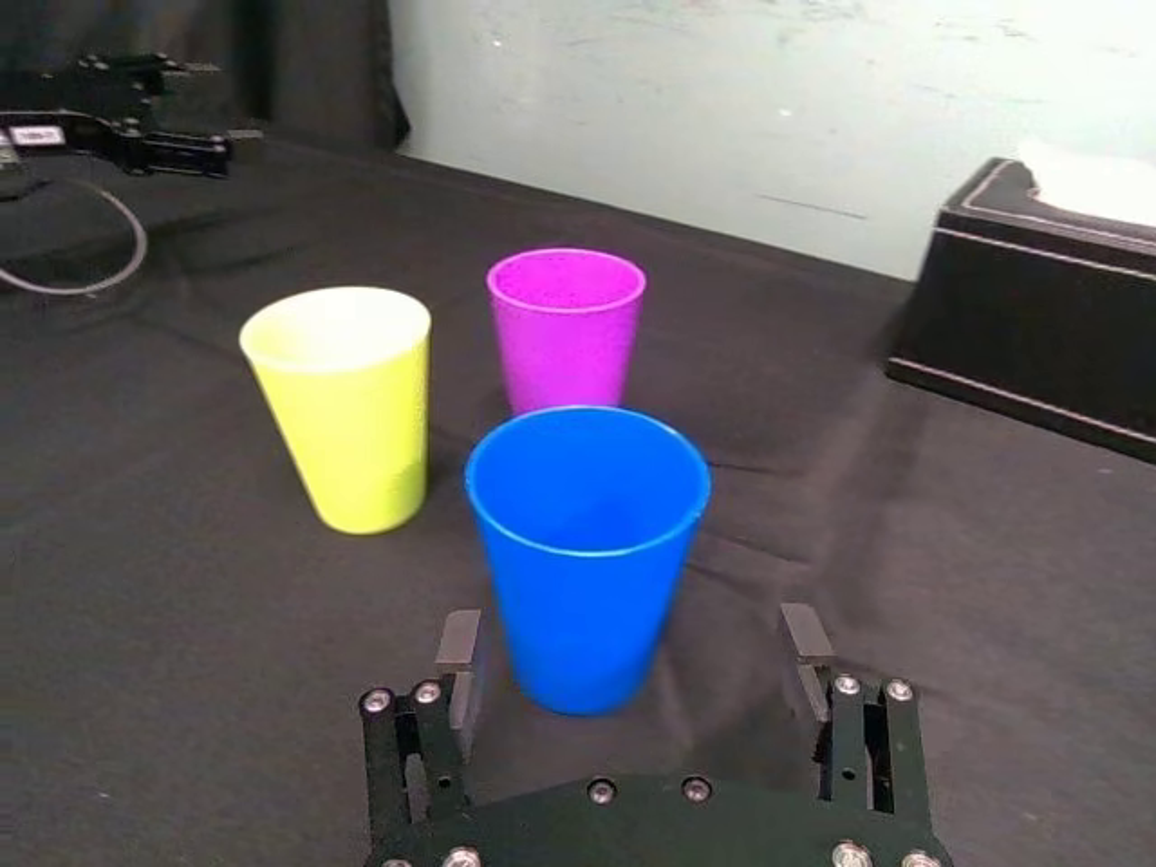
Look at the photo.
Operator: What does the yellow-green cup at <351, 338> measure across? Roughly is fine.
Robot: Approx. 5 centimeters
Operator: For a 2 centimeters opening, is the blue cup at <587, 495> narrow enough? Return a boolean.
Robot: False
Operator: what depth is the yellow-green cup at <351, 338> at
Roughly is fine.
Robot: Approx. 28 centimeters
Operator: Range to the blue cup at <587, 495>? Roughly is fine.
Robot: Approx. 23 centimeters
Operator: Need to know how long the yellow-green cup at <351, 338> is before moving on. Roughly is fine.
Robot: Approx. 9 centimeters
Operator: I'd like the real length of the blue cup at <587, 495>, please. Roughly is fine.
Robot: Approx. 9 centimeters
